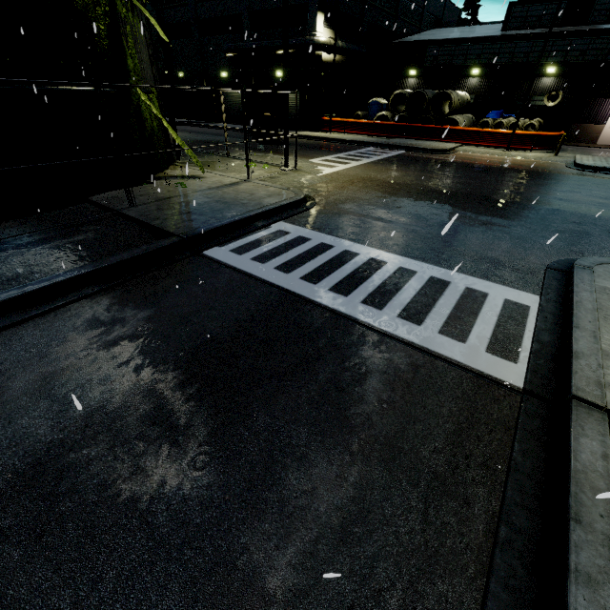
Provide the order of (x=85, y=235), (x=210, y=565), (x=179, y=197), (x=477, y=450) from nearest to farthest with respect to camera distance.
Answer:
(x=210, y=565) → (x=477, y=450) → (x=85, y=235) → (x=179, y=197)

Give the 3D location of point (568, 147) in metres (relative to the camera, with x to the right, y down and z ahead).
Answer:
(22.20, -13.29, 25.69)

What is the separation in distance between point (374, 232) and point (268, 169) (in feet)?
28.2

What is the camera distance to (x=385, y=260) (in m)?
7.02

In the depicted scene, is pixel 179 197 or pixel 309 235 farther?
pixel 179 197

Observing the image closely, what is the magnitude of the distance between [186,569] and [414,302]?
4.83m

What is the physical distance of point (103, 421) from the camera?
3.42 m

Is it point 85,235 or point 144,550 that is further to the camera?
point 85,235

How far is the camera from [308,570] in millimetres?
2395

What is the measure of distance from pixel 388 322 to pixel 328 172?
12014 mm

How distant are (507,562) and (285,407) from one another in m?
2.35

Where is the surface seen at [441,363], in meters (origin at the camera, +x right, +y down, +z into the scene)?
(1.94, 0.83, 4.32)

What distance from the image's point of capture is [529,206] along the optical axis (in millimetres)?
11039

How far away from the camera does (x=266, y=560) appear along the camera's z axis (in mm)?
2436

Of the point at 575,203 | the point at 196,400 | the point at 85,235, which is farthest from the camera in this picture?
the point at 575,203

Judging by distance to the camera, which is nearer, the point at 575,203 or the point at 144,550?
the point at 144,550

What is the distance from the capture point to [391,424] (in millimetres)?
3486

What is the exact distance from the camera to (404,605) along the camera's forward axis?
2.24 metres

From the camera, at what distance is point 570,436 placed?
123 inches

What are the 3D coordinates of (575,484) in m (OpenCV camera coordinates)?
(2.40, 1.59, 2.71)

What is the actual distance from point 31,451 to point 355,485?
10.8 feet

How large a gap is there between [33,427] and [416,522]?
404cm

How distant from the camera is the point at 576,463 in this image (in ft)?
9.39
